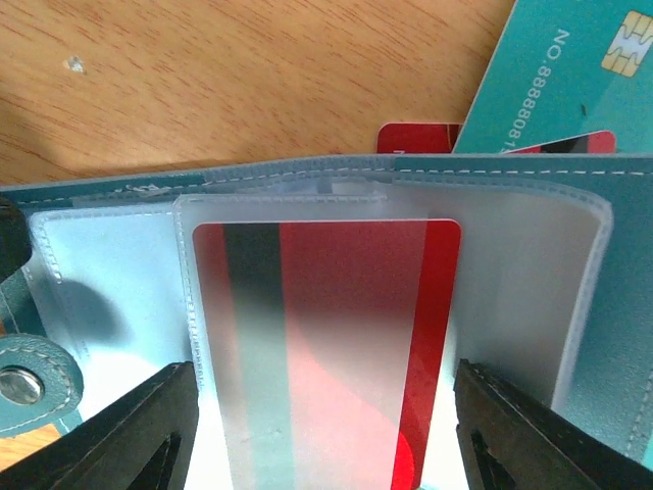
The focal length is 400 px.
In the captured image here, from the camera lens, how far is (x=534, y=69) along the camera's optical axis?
85 millimetres

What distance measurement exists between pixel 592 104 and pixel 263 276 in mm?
82

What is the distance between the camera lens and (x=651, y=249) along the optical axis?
0.072 meters

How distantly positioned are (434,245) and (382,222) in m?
0.012

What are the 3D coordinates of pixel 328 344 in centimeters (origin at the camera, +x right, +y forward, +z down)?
(0.1, 9.3, 2.4)

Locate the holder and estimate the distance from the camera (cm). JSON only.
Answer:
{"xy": [510, 172], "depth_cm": 7.9}

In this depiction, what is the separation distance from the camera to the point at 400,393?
0.325 ft

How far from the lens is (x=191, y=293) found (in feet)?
0.291

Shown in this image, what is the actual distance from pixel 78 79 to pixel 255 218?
0.153 ft

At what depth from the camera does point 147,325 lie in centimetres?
9.5

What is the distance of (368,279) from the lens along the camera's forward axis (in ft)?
0.283

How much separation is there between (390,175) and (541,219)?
0.030 m

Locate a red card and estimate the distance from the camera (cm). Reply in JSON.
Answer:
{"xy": [418, 138], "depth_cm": 9.2}

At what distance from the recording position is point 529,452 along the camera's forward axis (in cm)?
6.6

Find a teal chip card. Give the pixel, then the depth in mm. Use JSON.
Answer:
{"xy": [551, 82], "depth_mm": 86}

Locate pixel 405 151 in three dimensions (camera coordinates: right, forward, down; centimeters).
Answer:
(1.9, 9.3, -2.1)

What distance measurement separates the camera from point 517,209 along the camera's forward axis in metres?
0.077
